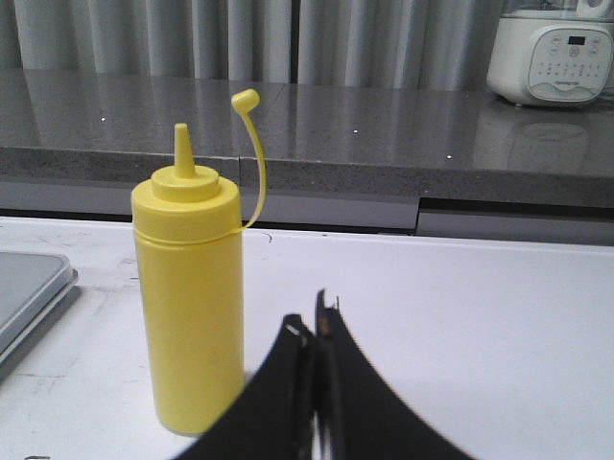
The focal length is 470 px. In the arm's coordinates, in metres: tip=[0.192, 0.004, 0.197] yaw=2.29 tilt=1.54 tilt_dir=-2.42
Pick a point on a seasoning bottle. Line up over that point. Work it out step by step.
Seasoning bottle: pixel (188, 297)
Spot straight below the gripper: below the picture
Offset right in the picture ≈ -0.069 m
Offset up in the picture ≈ 0.135 m
Picture right, in the arm's axes = (cos(yaw), sin(yaw)) = (cos(2.29), sin(2.29)) = (-0.659, 0.752)
Picture up, in the arm's axes = (-sin(yaw), cos(yaw)) = (-0.752, -0.659)
Move = offset right * picture right + offset up * picture up = -0.069 * (-0.659, 0.752) + 0.135 * (-0.752, -0.659) = (-0.056, -0.141) m
Target = tip + move = (0.192, 0.004) + (-0.056, -0.141) = (0.136, -0.137) m
Length of the move = sqrt((-0.056)^2 + (-0.141)^2) = 0.152 m
Already lined up (within 0.02 m)? 0.152 >= 0.02, so no
